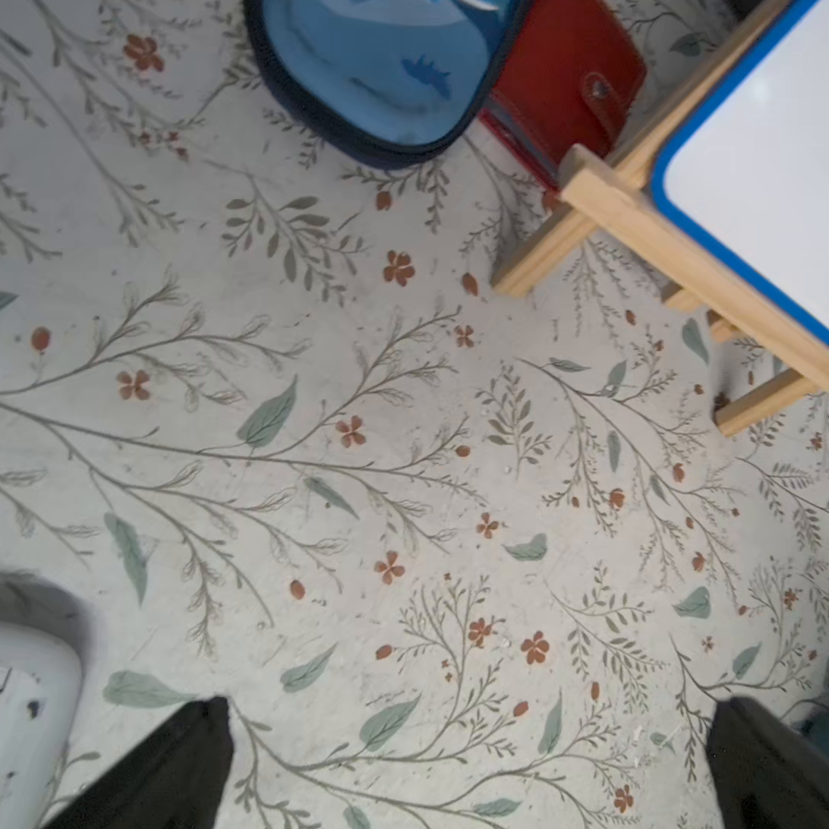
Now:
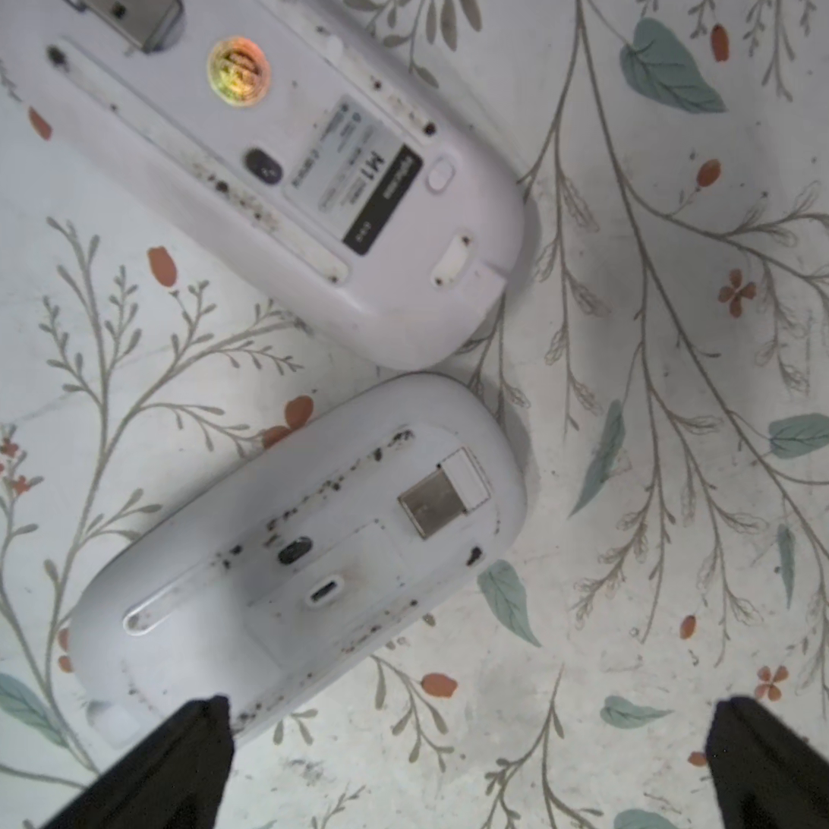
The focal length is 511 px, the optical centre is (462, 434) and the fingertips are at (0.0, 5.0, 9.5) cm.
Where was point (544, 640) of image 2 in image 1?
[196, 689]
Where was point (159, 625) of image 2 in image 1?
out of view
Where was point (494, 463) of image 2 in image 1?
out of view
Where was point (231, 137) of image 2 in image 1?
out of view
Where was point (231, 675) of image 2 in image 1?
out of view
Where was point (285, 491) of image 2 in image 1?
out of view
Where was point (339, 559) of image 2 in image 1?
out of view
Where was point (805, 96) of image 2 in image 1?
[70, 244]
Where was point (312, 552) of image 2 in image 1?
out of view
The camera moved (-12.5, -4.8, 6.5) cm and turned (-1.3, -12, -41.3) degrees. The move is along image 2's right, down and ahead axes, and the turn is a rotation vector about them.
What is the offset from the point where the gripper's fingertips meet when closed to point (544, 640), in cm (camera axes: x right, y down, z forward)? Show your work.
In image 1: (196, 689)
Lens distortion: small
With the camera's turn undone = (196, 689) rotated by (1.3, 12, 41.3) degrees = (230, 473)
Parallax in x = 230 − 544 = -314 px
Pixels from centre = 230 − 462 = -232 px
Depth = (focal length × move right − pixels from centre × move ahead) / parallax = (511 × (-12.5) − (-232) × 6.5) / (-314) = (-6387.5 − (-1508)) / (-314) = -4879.5 / (-314) = 15.5 cm
Right of the camera ≈ 2.5 cm
Down from the camera ≈ 5.8 cm
Offset = (right, down, depth) − fingertips = (2.5, 5.8, 15.5) − (0.0, 5.0, 9.5) = (2.5, 0.8, 6.0) cm
Would closing now pinch that exact spot? no
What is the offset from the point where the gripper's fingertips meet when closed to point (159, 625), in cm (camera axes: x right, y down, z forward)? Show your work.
In image 1: out of view, so can't triangulate
Estimated depth ≈ 11.2 cm
Right of the camera ≈ -6.6 cm
Down from the camera ≈ 3.9 cm
Offset = (right, down, depth) − fingertips = (-6.6, 3.9, 11.2) − (0.0, 5.0, 9.5) = (-6.6, -1.1, 1.7) cm
Would closing now pinch that exact spot? no
